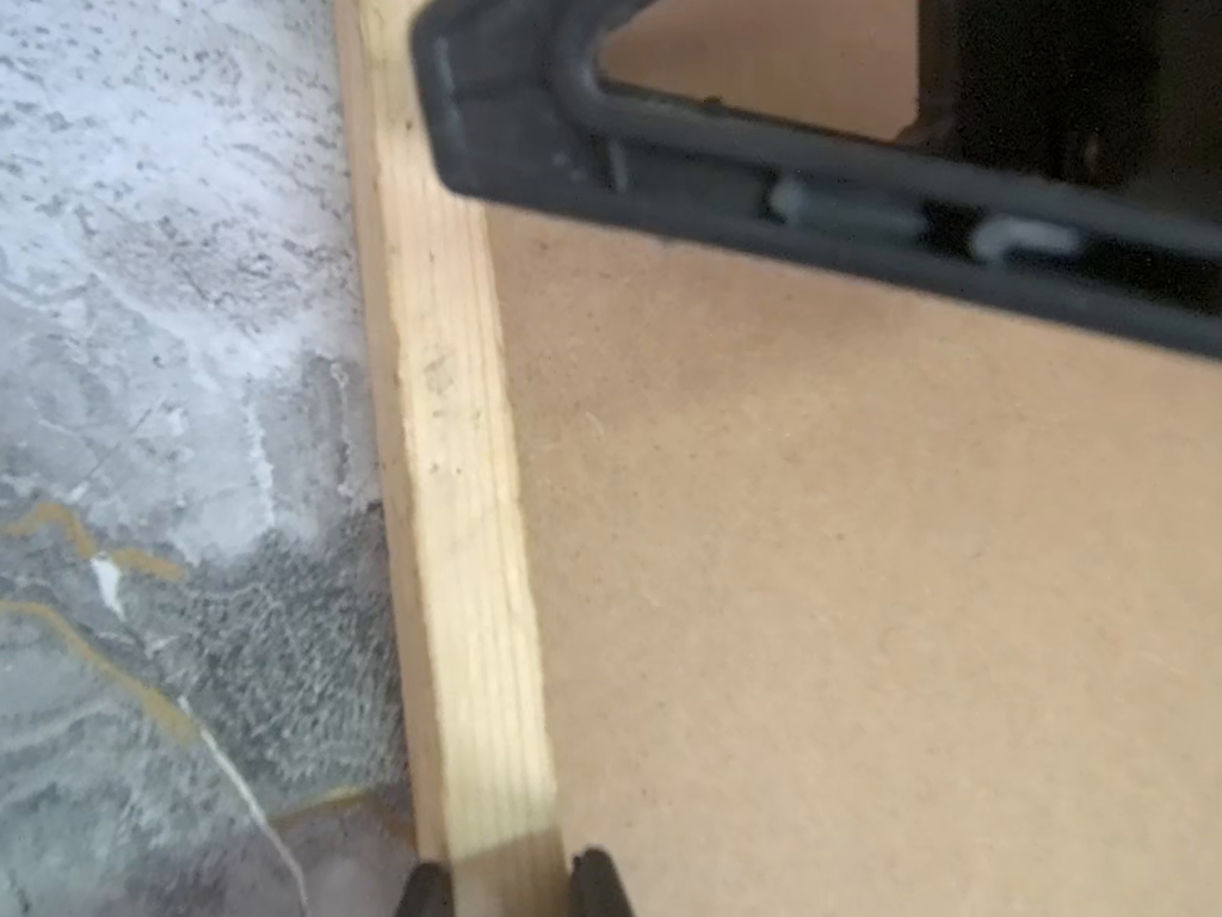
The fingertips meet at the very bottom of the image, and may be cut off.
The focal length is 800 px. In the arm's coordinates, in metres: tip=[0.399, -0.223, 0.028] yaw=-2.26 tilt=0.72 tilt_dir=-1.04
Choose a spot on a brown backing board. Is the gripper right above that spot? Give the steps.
Brown backing board: pixel (1117, 699)
Spot straight below the gripper: (502, 910)
Offset right in the picture ≈ 0.108 m
Offset up in the picture ≈ 0.019 m
Picture right, in the arm's axes = (cos(yaw), sin(yaw)) = (cos(-2.26), sin(-2.26)) = (-0.636, -0.772)
Picture up, in the arm's axes = (-sin(yaw), cos(yaw)) = (0.772, -0.636)
Move = offset right × picture right + offset up × picture up = 0.108 × (-0.636, -0.772) + 0.019 × (0.772, -0.636) = (-0.054, -0.095) m
Target = tip + move = (0.399, -0.223) + (-0.054, -0.095) = (0.345, -0.318) m
Distance to move = √((-0.054)² + (-0.095)²) = 0.109 m
Lined up (within 0.02 m)? 0.109 ≥ 0.02, so no
